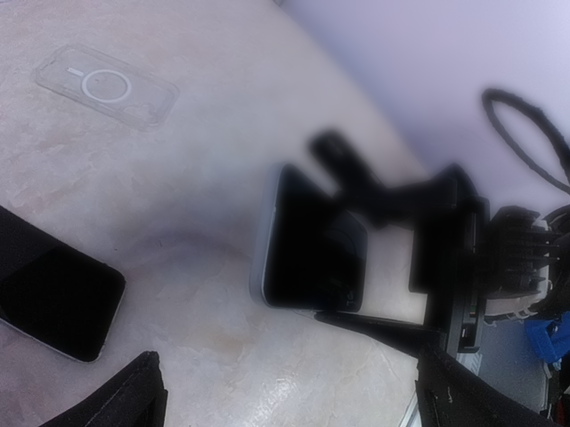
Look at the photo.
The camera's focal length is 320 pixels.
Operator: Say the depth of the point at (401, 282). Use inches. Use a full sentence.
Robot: The z-distance from the camera to the point at (401, 282) is 15 inches.
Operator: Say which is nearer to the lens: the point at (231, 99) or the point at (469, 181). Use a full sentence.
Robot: Between the point at (469, 181) and the point at (231, 99), the nearer to the camera turns out to be the point at (231, 99).
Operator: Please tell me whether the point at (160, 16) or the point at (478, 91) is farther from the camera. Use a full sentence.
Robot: Of the point at (160, 16) and the point at (478, 91), the camera is farther from the point at (478, 91).
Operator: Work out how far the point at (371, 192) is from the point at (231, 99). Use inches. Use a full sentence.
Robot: Measured in 3D, the distance from the point at (371, 192) to the point at (231, 99) is 10 inches.
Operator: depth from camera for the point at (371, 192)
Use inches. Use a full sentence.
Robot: Measured from the camera, the point at (371, 192) is 8 inches away.
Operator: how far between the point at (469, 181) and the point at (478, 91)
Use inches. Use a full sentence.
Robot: A straight line from the point at (469, 181) to the point at (478, 91) would be 8 inches long.
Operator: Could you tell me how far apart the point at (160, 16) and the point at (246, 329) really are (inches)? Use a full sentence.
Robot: The point at (160, 16) and the point at (246, 329) sit about 17 inches from each other.
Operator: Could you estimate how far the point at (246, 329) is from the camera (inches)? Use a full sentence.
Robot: From the lens, the point at (246, 329) is about 10 inches away.
